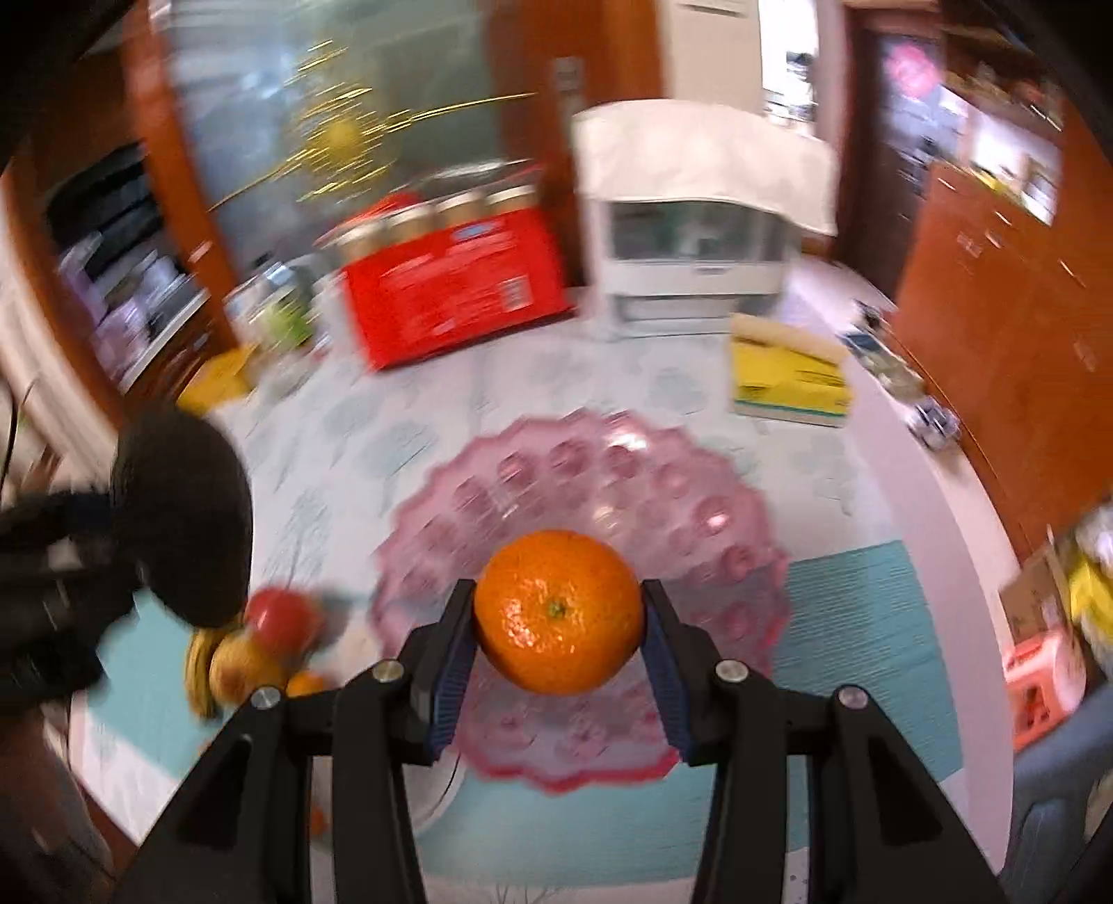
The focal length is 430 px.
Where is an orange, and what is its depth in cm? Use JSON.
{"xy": [558, 601], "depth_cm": 9.3}
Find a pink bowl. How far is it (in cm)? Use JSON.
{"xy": [670, 503], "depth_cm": 32.1}
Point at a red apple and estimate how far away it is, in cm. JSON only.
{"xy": [284, 619], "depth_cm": 26.6}
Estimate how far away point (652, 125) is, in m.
0.32
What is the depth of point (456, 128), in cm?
46.5
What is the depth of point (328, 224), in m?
0.55
